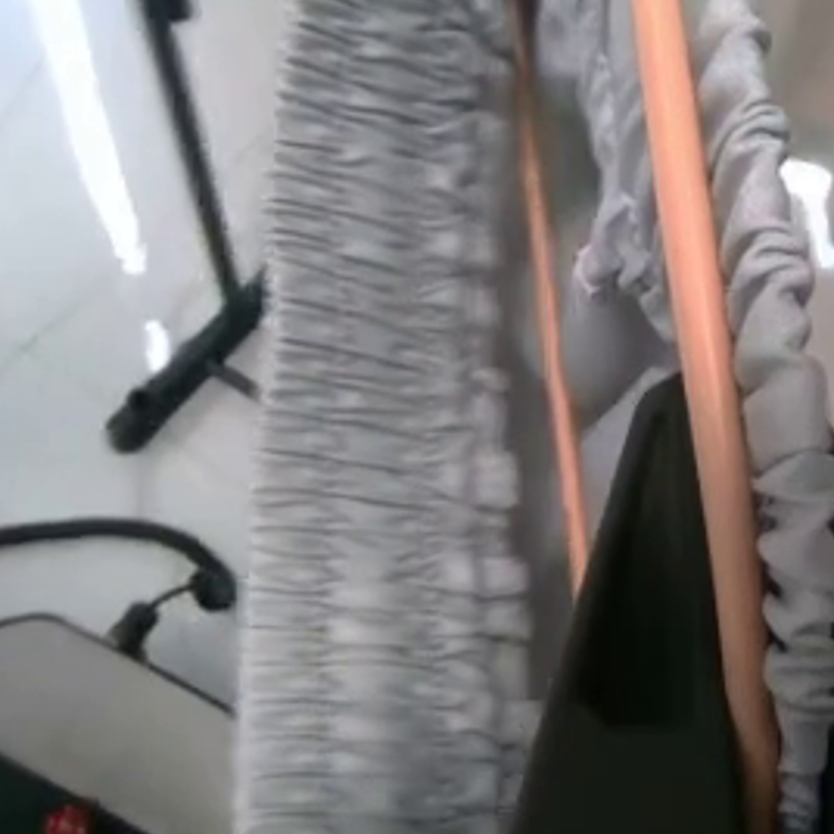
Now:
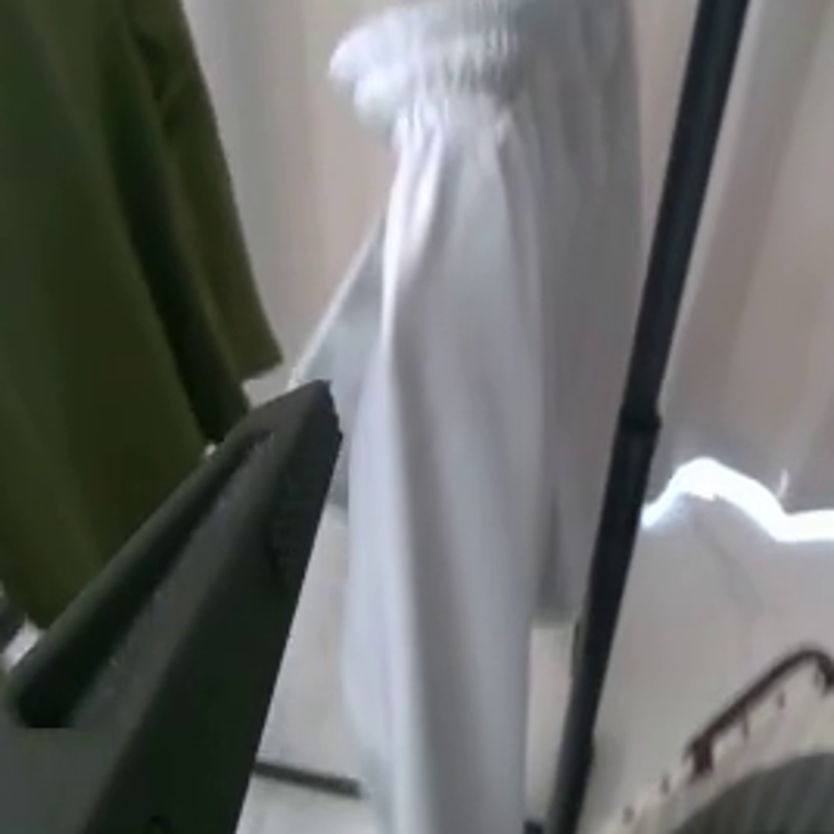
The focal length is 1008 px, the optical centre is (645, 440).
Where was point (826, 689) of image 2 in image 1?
out of view
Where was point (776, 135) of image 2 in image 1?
out of view
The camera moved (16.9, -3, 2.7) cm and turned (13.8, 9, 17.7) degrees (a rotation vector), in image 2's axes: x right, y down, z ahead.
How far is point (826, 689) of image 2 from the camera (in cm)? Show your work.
Match in image 1: out of view, so can't triangulate
Estimated depth: about 80.4 cm
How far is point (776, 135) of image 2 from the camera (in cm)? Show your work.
Match in image 1: out of view, so can't triangulate
Estimated depth: about 115.3 cm
